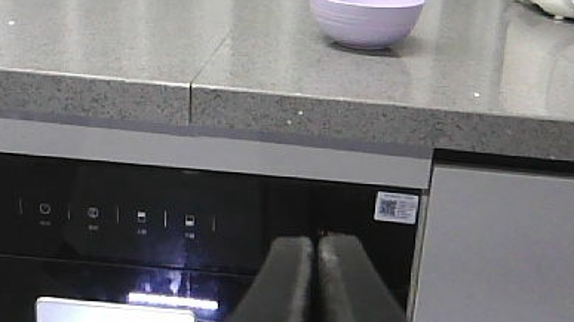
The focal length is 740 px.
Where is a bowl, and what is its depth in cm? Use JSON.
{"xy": [364, 15], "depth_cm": 78.4}
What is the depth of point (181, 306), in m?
0.757
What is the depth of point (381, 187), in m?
0.703
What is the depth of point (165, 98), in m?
0.666
